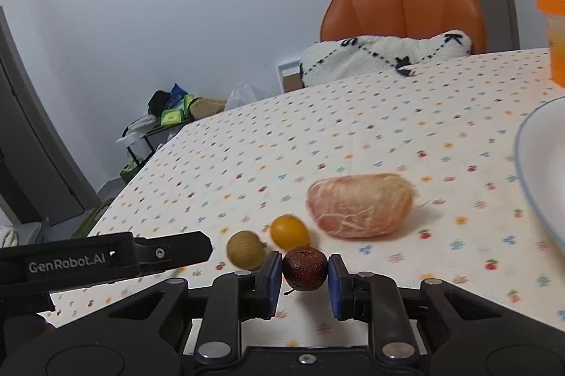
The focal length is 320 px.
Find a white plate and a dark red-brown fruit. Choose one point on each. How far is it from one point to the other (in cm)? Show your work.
White plate: at (553, 158), depth: about 16.2 cm
Dark red-brown fruit: at (303, 264), depth: about 12.7 cm
Gap across the image: about 17.3 cm
Depth gap = 16.2 - 12.7 = 3.5 cm
Total distance = sqrt(gap across the image^2 + depth gap^2) = sqrt(17.3^2 + 3.5^2) = 17.7 cm
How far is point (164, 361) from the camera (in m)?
0.05
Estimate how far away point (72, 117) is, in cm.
201.8
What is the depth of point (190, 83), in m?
1.76
